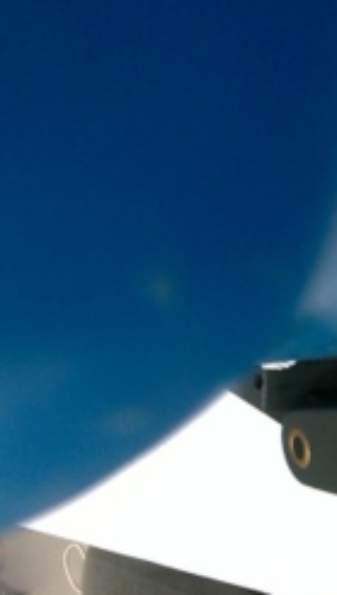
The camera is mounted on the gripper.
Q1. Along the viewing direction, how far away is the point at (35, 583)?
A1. 75.3 in.

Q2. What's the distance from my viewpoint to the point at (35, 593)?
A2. 75.5 in.

